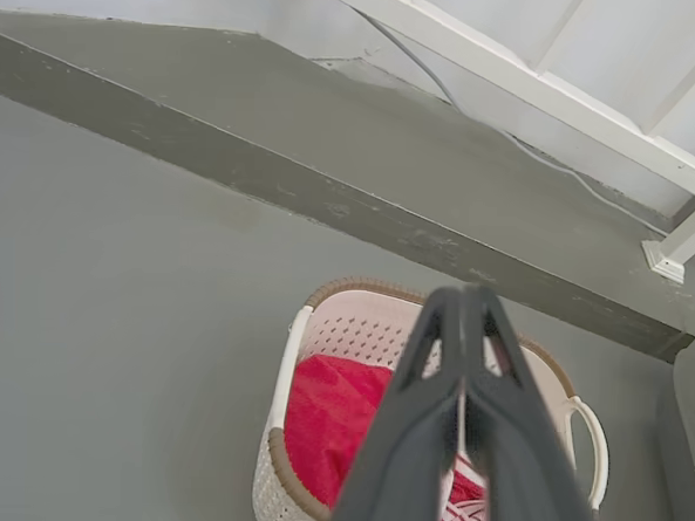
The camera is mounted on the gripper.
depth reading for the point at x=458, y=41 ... 71.7cm
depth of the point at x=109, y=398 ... 53.6cm
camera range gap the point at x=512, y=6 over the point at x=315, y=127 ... 13.5cm
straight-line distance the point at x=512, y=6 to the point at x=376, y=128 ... 32.8cm
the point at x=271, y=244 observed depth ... 72.2cm
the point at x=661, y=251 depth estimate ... 92.5cm
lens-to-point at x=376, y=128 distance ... 85.3cm
